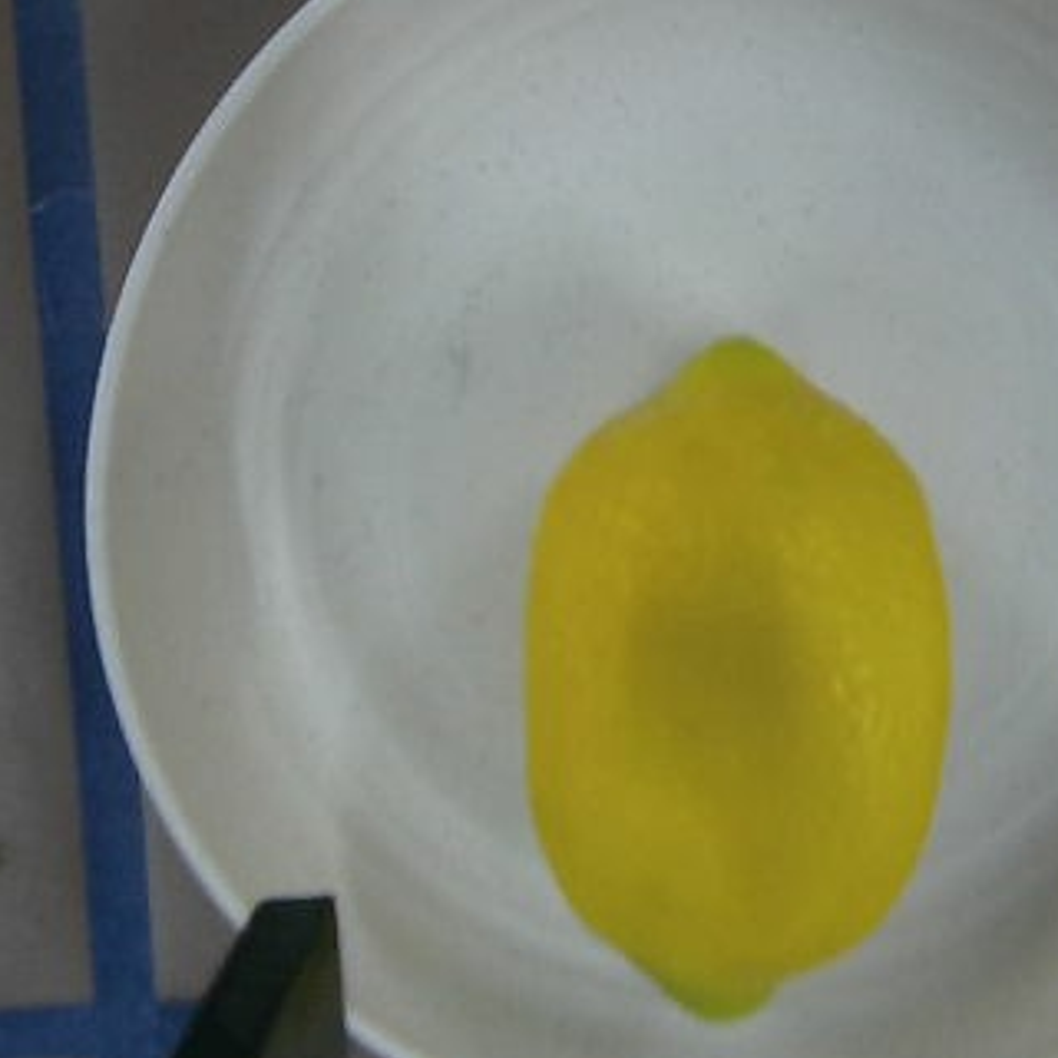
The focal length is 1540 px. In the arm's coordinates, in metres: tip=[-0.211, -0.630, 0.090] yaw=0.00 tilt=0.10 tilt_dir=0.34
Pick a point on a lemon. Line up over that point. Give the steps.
Lemon: pixel (738, 686)
Going straight down, the gripper lands at: (757, 816)
Gap right in the image ≈ -0.002 m
Gap up in the image ≈ 0.017 m
Image right, in the arm's axes = (cos(yaw), sin(yaw)) = (cos(0.00), sin(0.00)) = (1.000, 0.000)
Image up, in the arm's axes = (-sin(yaw), cos(yaw)) = (0.000, 1.000)
Move = gap right × image right + gap up × image up = -0.002 × (1.000, 0.000) + 0.017 × (0.000, 1.000) = (-0.002, 0.017) m
Target = tip + move = (-0.211, -0.630) + (-0.002, 0.017) = (-0.213, -0.613) m
Distance to move = √((-0.002)² + 0.017²) = 0.017 m
Lined up already (within 0.02 m)? 0.017 < 0.02, so yes
